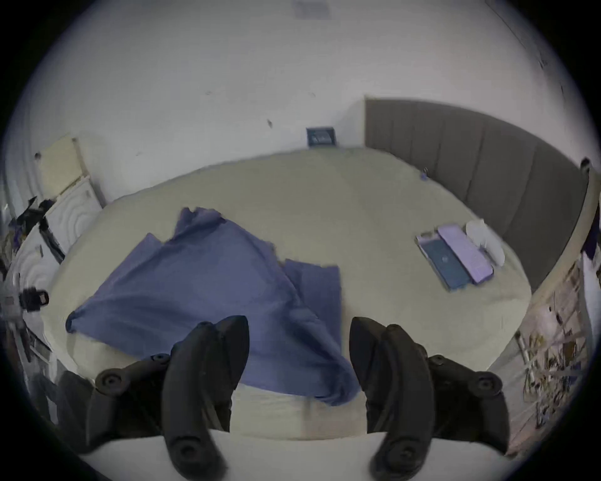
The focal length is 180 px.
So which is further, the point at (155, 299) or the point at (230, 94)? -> That's the point at (230, 94).
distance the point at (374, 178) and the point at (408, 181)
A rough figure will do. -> Around 4 inches, point to point.
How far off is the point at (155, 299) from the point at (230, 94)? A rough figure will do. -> It comes to 43 inches.
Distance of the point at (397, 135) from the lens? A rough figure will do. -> Roughly 24 inches.
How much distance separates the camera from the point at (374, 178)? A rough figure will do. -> Roughly 21 inches from the viewpoint.
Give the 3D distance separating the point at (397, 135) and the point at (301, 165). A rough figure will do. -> I get 18 inches.
